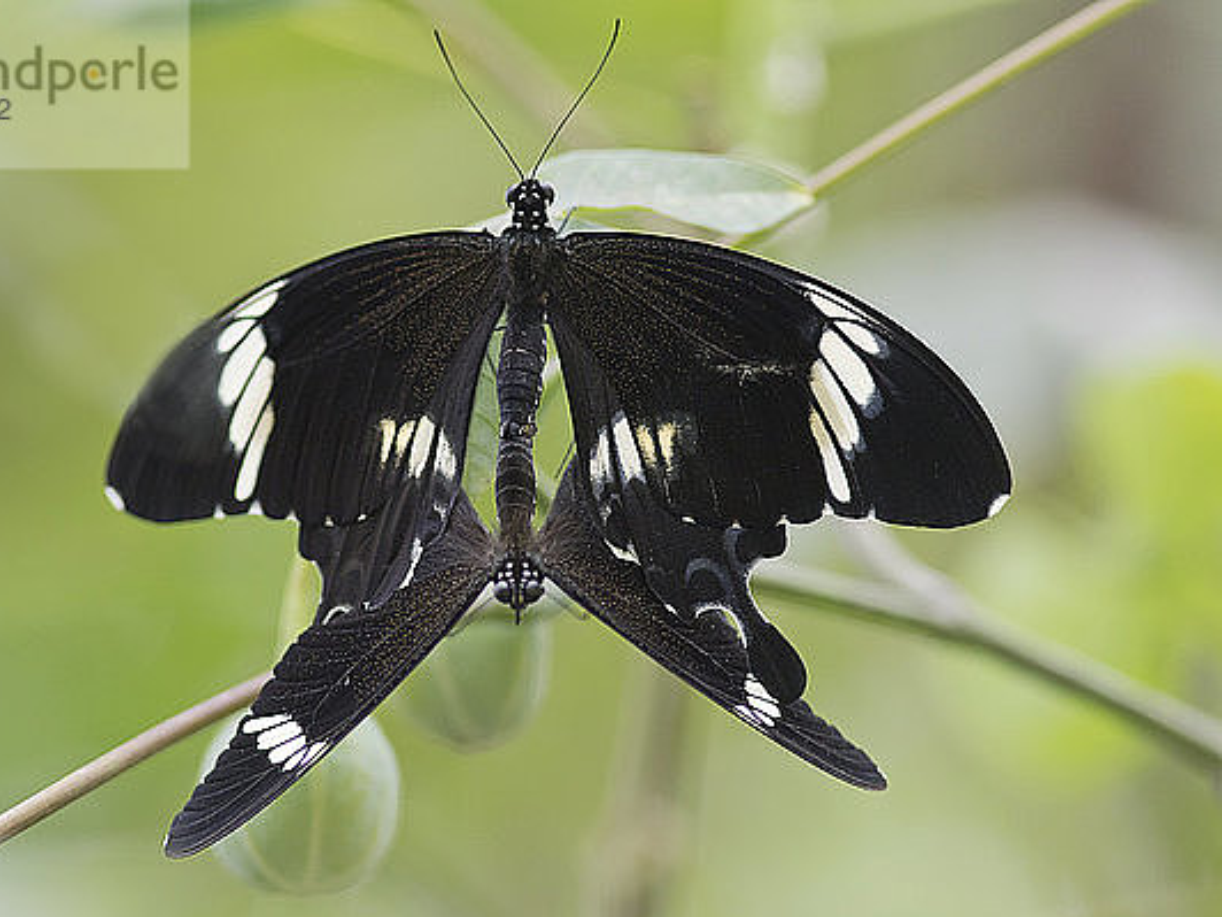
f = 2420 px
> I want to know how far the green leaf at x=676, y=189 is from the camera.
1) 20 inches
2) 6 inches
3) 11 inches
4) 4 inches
3
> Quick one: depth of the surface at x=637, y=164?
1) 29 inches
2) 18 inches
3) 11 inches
3
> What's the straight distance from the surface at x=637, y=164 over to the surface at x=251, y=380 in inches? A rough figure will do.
2 inches
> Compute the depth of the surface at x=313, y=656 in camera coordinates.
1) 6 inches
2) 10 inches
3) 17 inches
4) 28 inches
2
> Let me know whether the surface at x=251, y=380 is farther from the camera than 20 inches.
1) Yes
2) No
2
